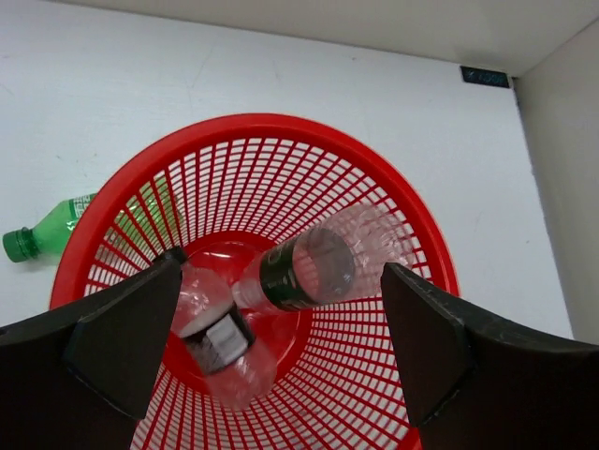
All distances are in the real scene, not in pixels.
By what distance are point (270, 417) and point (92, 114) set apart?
0.379 metres

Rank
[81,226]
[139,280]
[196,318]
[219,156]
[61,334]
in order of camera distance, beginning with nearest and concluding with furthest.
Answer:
[61,334] → [139,280] → [81,226] → [219,156] → [196,318]

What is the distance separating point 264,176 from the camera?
333mm

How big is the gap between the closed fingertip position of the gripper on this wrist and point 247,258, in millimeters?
276

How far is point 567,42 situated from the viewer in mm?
624

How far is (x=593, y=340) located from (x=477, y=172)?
0.345 m

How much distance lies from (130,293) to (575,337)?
2.531 ft

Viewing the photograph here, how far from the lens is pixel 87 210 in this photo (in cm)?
21.1

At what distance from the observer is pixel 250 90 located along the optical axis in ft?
1.601

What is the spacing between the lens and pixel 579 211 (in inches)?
24.48

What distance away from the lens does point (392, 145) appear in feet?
1.770

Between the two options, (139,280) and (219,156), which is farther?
(219,156)

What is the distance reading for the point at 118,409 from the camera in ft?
0.326

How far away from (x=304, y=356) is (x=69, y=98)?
15.53 inches

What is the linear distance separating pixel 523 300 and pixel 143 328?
597mm

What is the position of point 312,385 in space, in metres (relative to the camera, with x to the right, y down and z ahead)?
(0.019, 0.153, 0.357)

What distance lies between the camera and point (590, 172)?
0.608 metres

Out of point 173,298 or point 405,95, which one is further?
point 405,95

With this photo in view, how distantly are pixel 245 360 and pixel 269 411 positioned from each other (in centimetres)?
9.0

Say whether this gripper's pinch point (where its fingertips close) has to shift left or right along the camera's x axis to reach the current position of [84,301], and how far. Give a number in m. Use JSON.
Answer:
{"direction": "left", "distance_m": 0.051}

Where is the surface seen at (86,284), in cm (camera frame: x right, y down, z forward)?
(-12.0, 3.3, 21.3)

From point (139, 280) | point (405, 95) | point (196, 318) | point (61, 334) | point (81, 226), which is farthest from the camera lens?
point (405, 95)

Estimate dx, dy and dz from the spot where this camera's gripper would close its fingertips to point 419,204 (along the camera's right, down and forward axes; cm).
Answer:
(10.4, -3.5, 13.6)

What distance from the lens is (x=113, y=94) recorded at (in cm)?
43.2

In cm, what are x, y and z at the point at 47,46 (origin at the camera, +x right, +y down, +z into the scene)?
(-28.4, -21.1, 42.0)

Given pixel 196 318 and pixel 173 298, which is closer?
pixel 173 298

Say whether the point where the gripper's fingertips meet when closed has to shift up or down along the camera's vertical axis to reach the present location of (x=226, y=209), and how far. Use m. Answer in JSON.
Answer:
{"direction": "up", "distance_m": 0.035}
